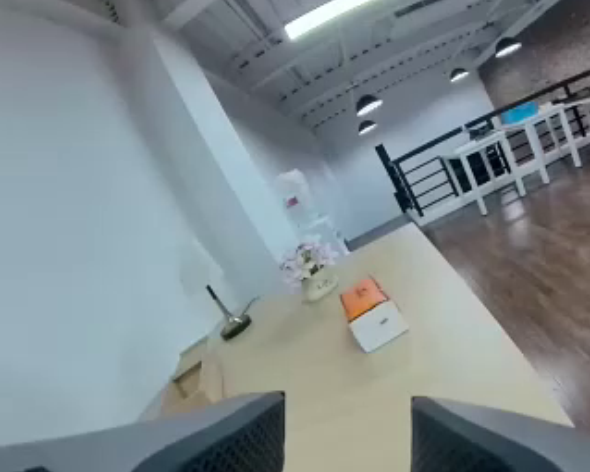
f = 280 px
dist the orange tissue pack at (367, 310) to the open wooden container at (189, 376): 0.52 meters.
camera-to-open wooden container at (189, 376) distance: 0.68 meters.
the orange tissue pack at (367, 310) range from camera: 0.45 meters.
point (570, 182) distance from lens: 2.01 meters.
